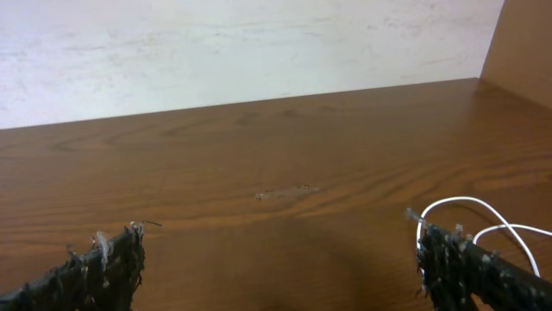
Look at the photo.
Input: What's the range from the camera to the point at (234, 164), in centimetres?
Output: 41.0 centimetres
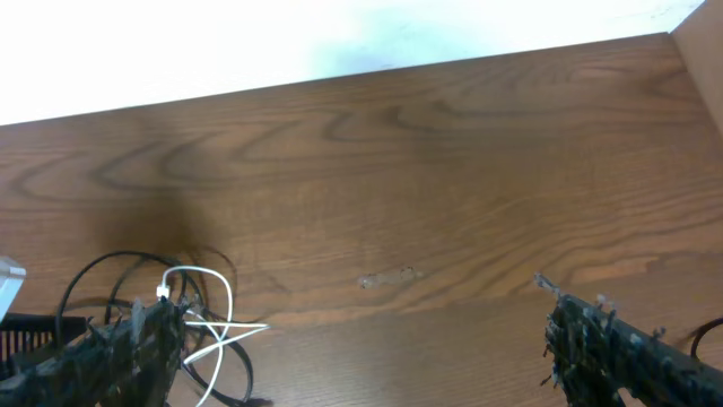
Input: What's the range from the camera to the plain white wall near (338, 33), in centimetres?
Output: 47.6 centimetres
